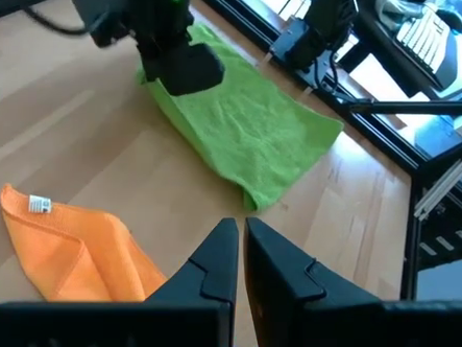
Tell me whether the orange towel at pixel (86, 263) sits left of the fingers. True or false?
True

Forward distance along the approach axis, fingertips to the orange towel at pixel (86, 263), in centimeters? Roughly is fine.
18 cm

